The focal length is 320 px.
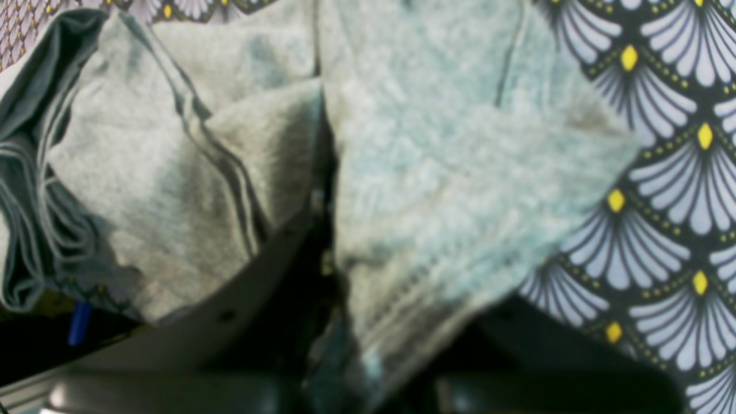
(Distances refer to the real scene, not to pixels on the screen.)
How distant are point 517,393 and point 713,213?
8.8 cm

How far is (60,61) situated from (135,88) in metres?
0.073

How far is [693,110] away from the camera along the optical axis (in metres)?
0.082

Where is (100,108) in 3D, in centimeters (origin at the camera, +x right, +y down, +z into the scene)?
(-11.5, -4.2, 13.3)

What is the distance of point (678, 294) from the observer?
3.44 inches

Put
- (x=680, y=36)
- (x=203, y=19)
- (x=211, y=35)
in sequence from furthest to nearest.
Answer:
(x=203, y=19), (x=211, y=35), (x=680, y=36)

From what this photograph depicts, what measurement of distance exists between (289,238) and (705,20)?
122mm

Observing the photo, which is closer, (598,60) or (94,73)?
(598,60)

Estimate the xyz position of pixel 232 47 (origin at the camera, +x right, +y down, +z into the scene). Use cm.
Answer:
(-5.0, -5.8, 11.4)

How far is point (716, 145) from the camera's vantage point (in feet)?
0.267

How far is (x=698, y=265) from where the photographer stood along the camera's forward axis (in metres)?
0.085

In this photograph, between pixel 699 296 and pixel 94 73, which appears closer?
pixel 699 296

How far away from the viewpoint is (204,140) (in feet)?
0.383

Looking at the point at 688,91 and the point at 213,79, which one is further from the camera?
the point at 213,79

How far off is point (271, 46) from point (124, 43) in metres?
0.067

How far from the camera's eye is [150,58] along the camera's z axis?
12.6cm

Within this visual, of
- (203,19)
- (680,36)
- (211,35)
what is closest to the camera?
(680,36)

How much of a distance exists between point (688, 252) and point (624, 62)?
5.6 cm

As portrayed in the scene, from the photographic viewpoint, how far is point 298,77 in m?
0.112

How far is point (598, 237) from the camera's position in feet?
0.303

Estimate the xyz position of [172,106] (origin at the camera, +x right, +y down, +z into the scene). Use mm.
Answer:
(-76, -39, 121)

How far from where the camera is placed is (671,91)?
8.4cm
